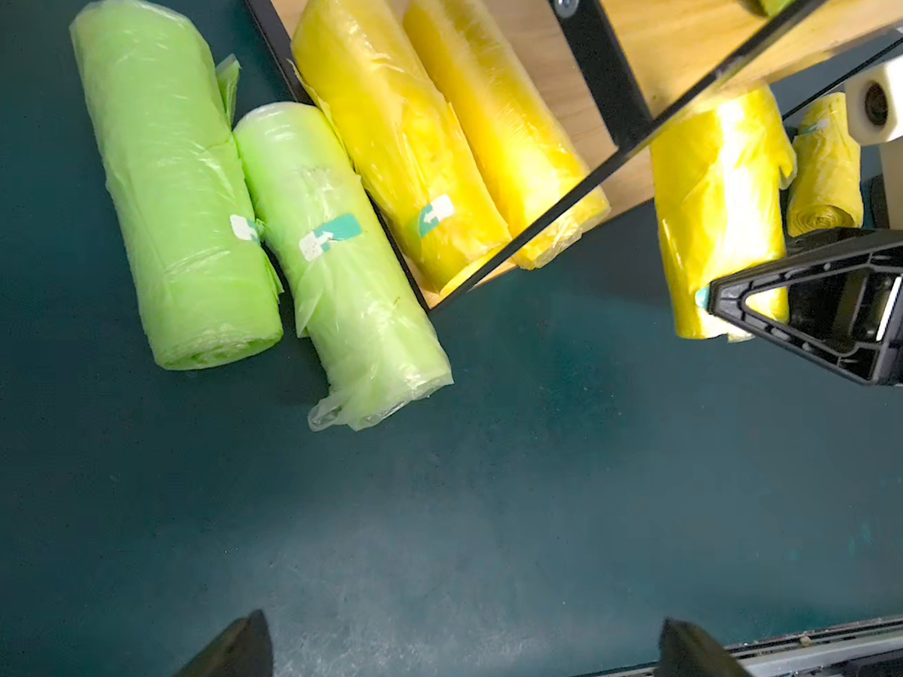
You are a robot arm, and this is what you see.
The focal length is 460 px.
### Scanning the camera image from right to left, does the green roll at column 159, row 101 show up earlier than the gripper?
no

### Using pixel coordinates with the origin at the top-left corner, does the green roll at column 159, row 101 have a larger x value than the labelled yellow roll at column 723, row 155?
no

